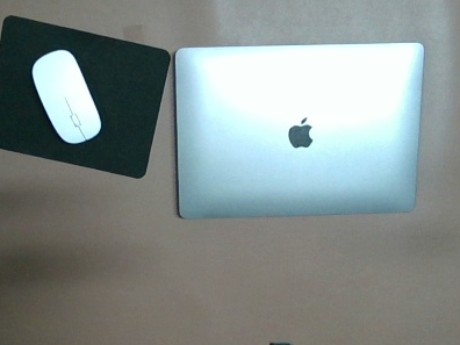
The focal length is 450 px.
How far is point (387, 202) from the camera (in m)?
0.572
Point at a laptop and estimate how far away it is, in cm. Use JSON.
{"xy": [292, 130], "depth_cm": 55.5}
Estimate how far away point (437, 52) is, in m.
0.546
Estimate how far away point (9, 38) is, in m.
0.541
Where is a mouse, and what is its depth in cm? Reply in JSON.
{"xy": [59, 80], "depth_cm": 52.9}
